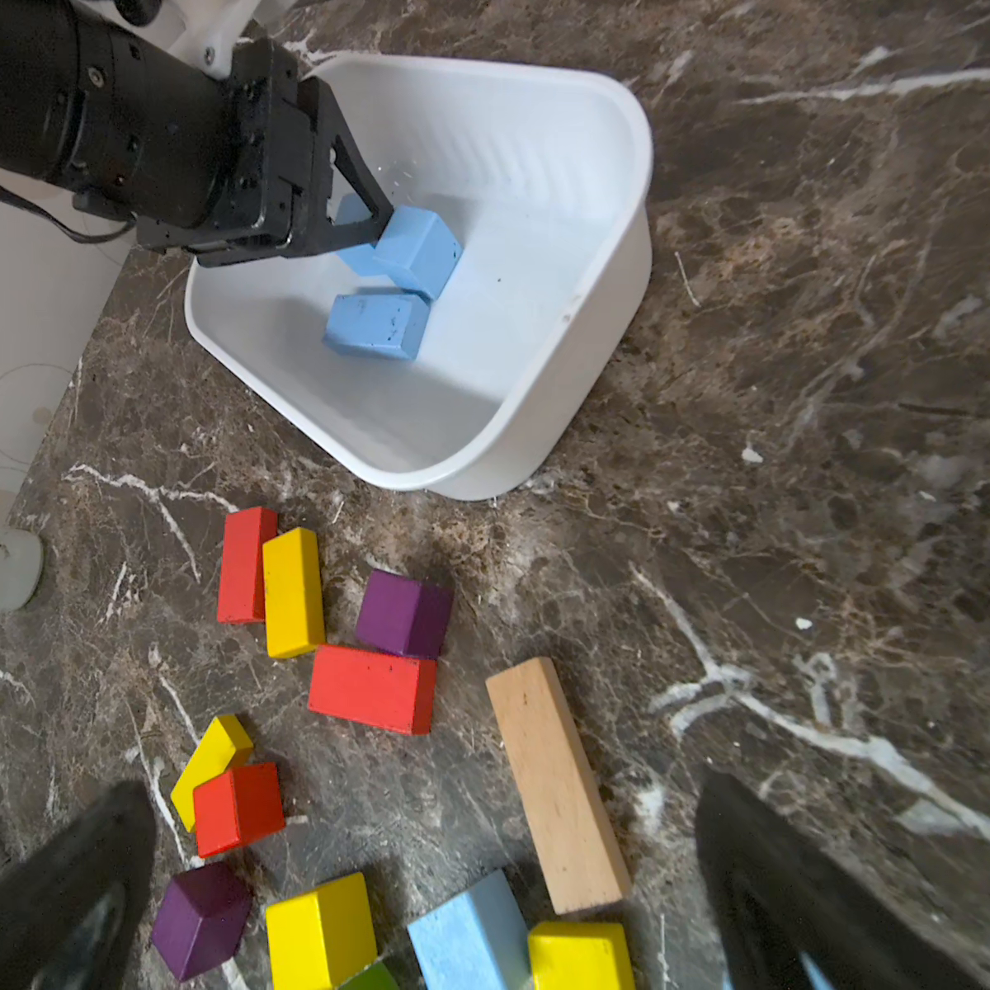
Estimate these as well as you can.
Prompt: Distance, please: fingertips to the light blue building block at (379, 321).
Response: 25 centimetres

